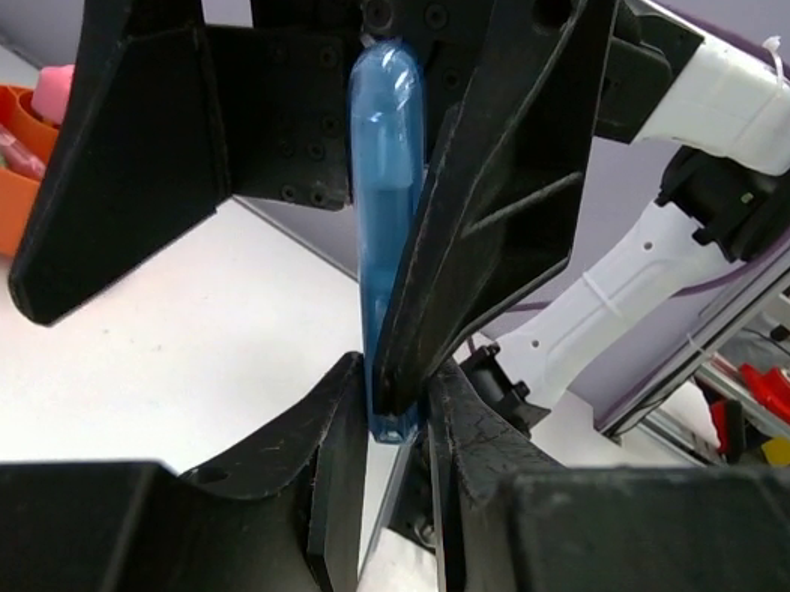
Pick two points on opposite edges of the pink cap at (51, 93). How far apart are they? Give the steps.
Actual span ~ 4.1 cm
Edge pixels: (45, 119), (58, 67)
Apparent span = sqrt((58 - 45)**2 + (119 - 67)**2) = 54 px
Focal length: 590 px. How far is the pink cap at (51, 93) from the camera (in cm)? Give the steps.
Depth = focal length * actual span / apparent span = 590 * 4.1 / 54 = 44.8 cm
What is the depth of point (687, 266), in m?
0.449
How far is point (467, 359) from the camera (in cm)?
52.7
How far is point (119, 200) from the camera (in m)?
0.136
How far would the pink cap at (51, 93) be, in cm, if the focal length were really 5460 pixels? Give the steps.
Depth = focal length * actual span / apparent span = 5460 * 4.1 / 54 = 414.6 cm
